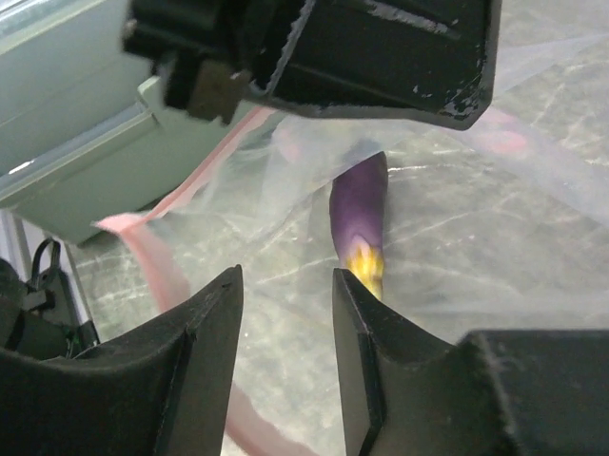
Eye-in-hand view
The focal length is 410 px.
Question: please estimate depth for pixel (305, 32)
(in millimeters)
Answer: ~87mm

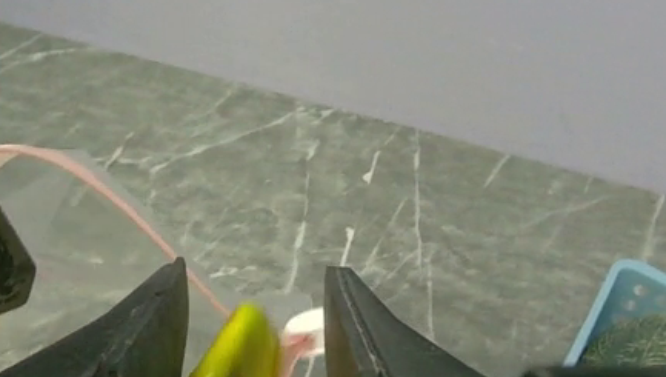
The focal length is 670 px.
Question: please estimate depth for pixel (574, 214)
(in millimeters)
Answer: ~622mm

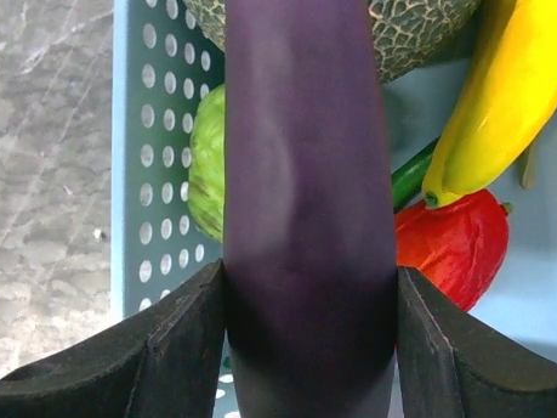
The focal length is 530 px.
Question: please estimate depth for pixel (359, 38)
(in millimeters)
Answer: ~116mm

